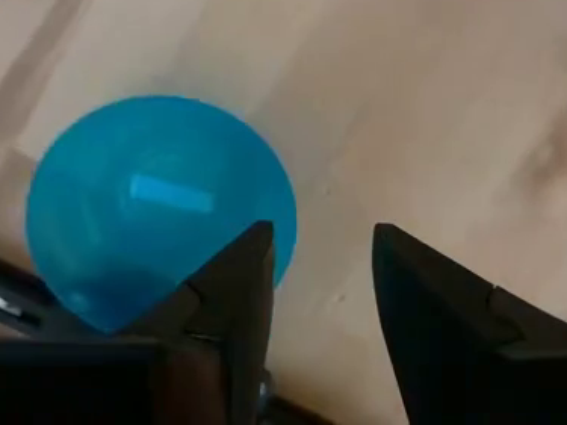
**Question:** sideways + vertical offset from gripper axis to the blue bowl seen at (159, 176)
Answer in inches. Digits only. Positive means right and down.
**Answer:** (-2.7, 1.4)

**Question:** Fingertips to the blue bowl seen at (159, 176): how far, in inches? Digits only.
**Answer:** 5.9

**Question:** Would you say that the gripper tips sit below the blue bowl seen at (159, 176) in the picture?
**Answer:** yes

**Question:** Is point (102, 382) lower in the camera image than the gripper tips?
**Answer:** yes

